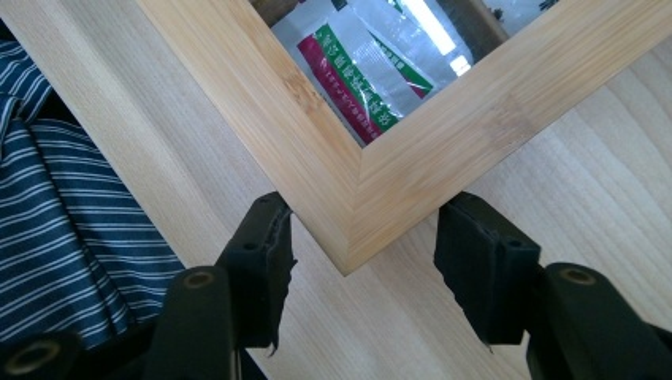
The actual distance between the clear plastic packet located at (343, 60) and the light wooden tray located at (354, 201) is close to 5.0 centimetres.
